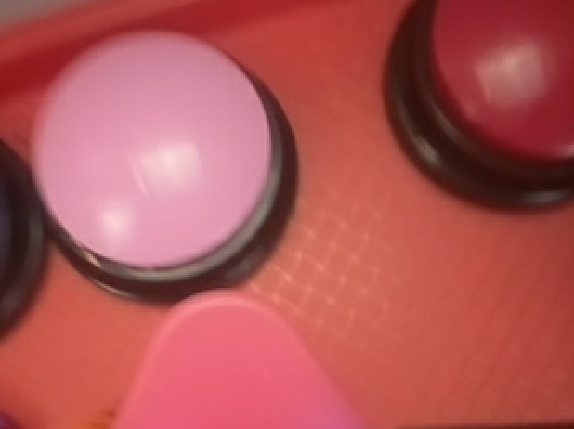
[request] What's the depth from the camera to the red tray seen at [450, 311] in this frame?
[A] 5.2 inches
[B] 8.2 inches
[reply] B
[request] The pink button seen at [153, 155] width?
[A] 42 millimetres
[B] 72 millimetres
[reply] B
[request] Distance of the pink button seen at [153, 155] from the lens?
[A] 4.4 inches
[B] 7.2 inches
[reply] B
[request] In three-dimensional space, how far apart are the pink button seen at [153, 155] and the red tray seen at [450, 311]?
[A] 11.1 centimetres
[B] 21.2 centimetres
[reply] A
